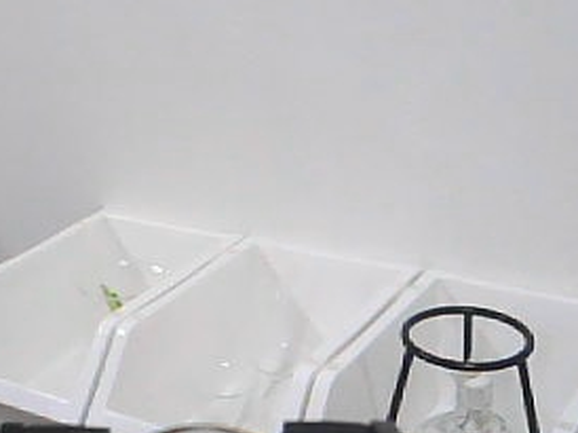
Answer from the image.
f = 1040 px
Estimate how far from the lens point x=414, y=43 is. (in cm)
75.2 cm
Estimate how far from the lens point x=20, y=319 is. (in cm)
84.2 cm
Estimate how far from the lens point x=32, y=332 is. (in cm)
85.7 cm
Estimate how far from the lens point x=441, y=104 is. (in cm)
75.7 cm
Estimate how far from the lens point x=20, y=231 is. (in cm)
100.8 cm
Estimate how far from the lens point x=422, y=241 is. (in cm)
80.0 cm
